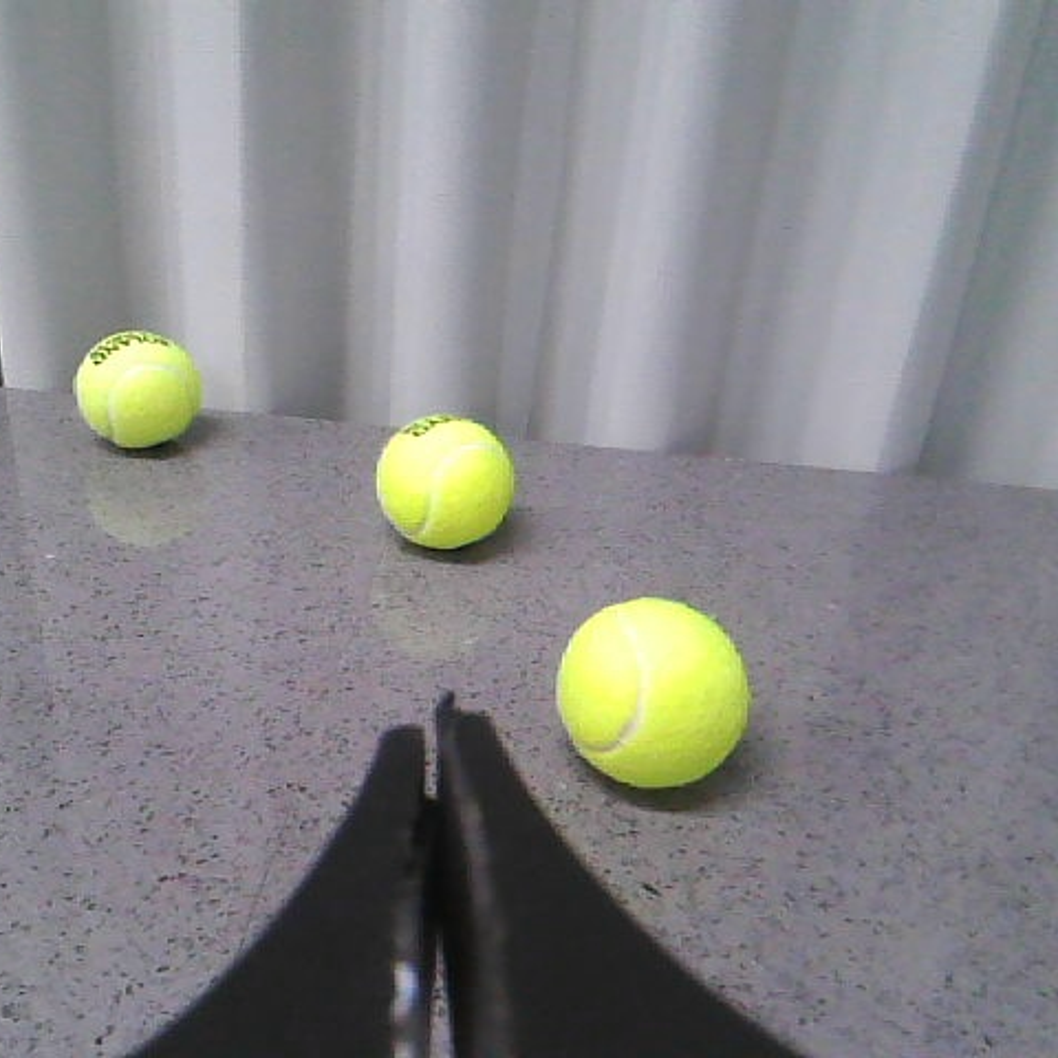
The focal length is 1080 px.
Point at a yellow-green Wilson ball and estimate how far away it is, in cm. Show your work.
Location: (653, 684)
Edges: (562, 716), (744, 670)
Size in pixels = √((744 − 562)² + (716 − 670)²) = 188 px
Physical size ≈ 6.5 cm
Distance = focal length × physical size ÷ size in pixels = 1080 × 6.5 ÷ 188 = 37.3 cm
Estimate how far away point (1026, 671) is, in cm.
47.6
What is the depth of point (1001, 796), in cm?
40.0
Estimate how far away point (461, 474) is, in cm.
51.5
